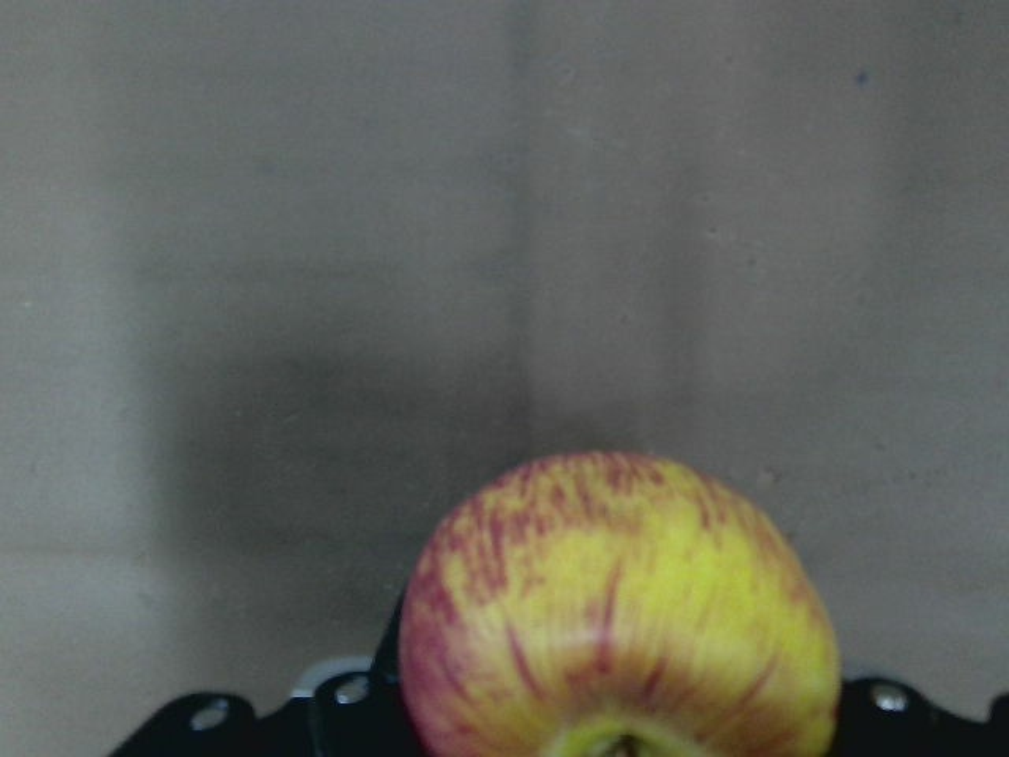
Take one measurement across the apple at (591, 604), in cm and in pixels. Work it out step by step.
Real size: about 6.2 cm
Edge pixels: (404, 604), (822, 604)
Apparent size = 822 - 404 = 418 px
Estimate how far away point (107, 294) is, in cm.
15.4
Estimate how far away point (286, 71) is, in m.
0.14
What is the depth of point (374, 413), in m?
0.15
